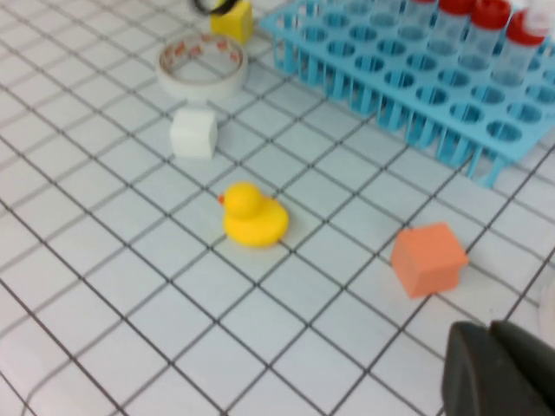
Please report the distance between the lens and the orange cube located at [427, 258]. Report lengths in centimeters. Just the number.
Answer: 34.8
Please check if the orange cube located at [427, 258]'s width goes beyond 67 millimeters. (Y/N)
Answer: N
